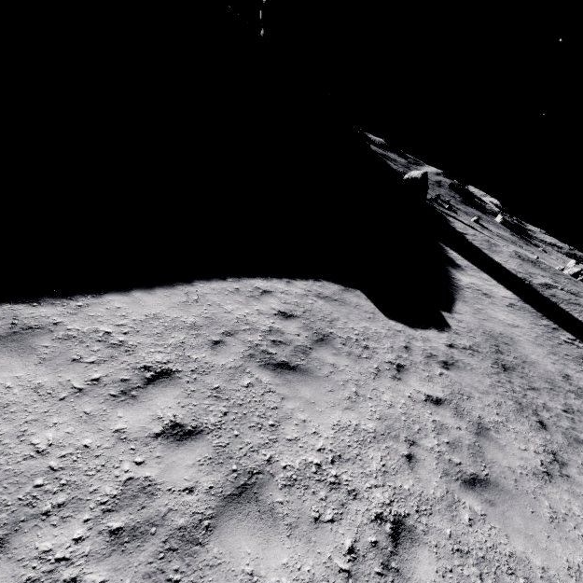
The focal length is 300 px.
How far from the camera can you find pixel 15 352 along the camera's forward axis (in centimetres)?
432

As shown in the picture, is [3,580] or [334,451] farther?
[334,451]

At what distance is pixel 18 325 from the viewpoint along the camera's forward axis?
4723 millimetres

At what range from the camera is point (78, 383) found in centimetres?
425

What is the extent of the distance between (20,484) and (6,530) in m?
0.41

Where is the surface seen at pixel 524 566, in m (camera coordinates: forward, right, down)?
(4.42, 3.45, 4.08)

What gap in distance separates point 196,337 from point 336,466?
339cm

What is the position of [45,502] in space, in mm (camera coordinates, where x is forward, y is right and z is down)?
(3056, -2502, 2152)

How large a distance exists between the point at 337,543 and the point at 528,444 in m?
6.23

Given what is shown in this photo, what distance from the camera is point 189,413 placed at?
447cm

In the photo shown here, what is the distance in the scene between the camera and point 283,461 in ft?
14.4

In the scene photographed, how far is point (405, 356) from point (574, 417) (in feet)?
21.1

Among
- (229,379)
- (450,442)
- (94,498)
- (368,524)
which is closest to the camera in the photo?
(94,498)

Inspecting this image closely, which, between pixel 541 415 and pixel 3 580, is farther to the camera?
pixel 541 415

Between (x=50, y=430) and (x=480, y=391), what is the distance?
975 cm

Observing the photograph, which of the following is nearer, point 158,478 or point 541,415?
point 158,478

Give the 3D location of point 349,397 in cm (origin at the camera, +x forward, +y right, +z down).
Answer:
(609, 118, 219)

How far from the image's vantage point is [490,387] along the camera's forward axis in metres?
8.99

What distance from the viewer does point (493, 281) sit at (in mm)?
21955

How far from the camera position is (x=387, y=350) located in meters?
8.37

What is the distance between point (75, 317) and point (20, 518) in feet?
10.3

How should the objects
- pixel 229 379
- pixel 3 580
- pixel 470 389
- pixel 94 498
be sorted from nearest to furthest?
pixel 3 580, pixel 94 498, pixel 229 379, pixel 470 389

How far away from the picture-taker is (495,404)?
27.0 feet
